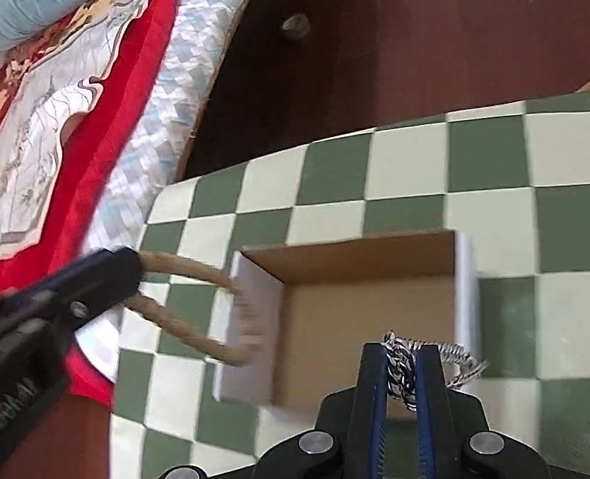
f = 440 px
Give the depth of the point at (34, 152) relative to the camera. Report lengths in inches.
About 31.8 in
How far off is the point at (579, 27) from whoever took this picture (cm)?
About 83.5 cm
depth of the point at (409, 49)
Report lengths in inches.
About 41.6 in
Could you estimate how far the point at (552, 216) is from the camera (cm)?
About 29.2 cm
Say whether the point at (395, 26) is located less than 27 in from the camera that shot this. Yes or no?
No
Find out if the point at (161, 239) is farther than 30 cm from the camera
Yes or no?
Yes
